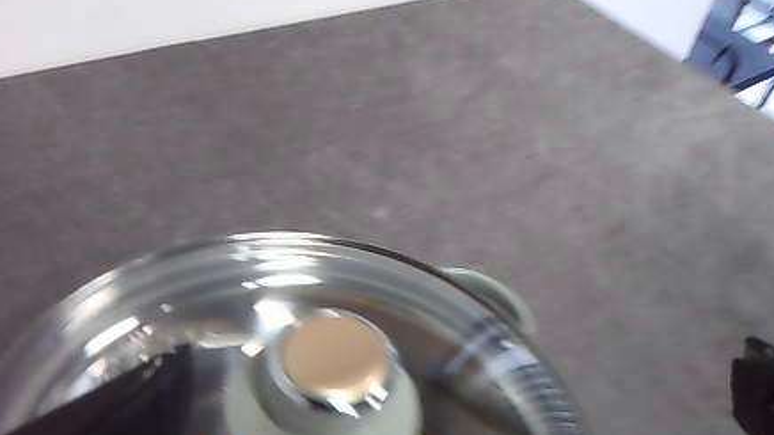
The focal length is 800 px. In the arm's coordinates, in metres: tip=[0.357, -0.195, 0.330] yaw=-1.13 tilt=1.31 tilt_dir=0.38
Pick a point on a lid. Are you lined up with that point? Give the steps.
Lid: pixel (373, 382)
Where the gripper would land if lowered vertically: below the picture
Offset right in the picture ~ -0.007 m
Offset up in the picture ~ 0.103 m
Picture right, in the arm's axes = (cos(yaw), sin(yaw)) = (cos(-1.13), sin(-1.13)) = (0.427, -0.904)
Picture up, in the arm's axes = (-sin(yaw), cos(yaw)) = (0.904, 0.427)
Move = offset right * picture right + offset up * picture up = -0.007 * (0.427, -0.904) + 0.103 * (0.904, 0.427) = (0.090, 0.050) m
Target = tip + move = (0.357, -0.195) + (0.090, 0.050) = (0.447, -0.145) m
Length of the move = sqrt(0.090**2 + 0.050**2) = 0.103 m
Lined up (within 0.02 m)? 0.103 >= 0.02, so no
